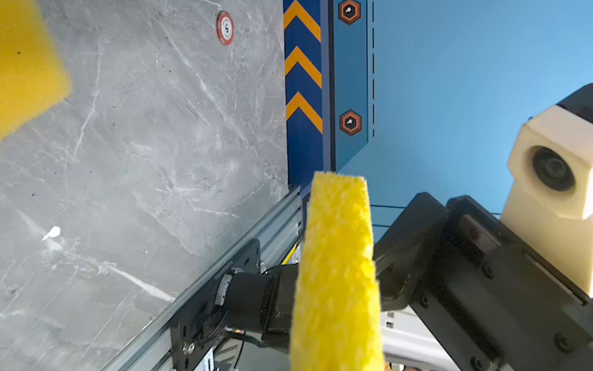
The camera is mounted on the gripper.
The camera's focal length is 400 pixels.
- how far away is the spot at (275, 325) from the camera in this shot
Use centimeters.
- 47.3 centimeters.
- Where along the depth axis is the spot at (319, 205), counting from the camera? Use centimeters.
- 11.3 centimeters.
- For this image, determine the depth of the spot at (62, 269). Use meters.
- 0.324 meters.
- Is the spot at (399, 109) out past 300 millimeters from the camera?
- Yes.
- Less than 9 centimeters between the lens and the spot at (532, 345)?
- No.
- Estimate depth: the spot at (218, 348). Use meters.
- 0.554 meters.
